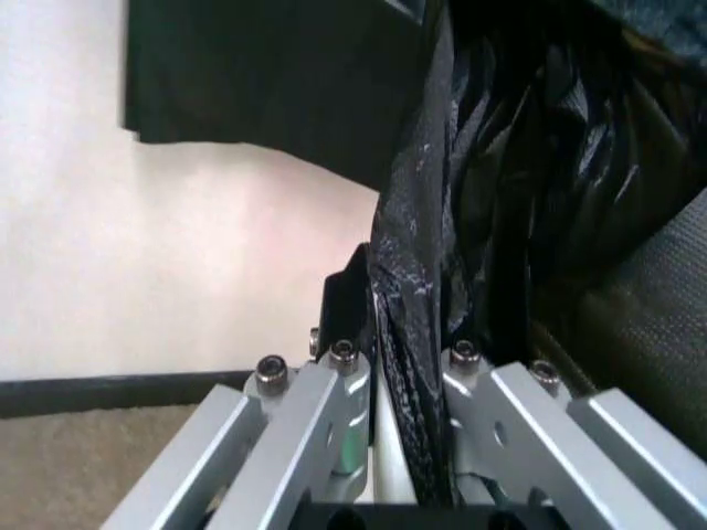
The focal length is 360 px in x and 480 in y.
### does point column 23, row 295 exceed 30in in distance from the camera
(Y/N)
N

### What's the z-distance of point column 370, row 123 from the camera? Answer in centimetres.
approx. 30.8cm

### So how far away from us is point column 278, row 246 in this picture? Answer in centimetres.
approx. 40.9cm

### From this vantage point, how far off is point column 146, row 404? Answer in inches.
approx. 19.3in

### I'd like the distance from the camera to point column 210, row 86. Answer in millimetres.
approx. 248mm

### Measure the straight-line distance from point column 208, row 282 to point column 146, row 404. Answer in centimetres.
approx. 19.7cm

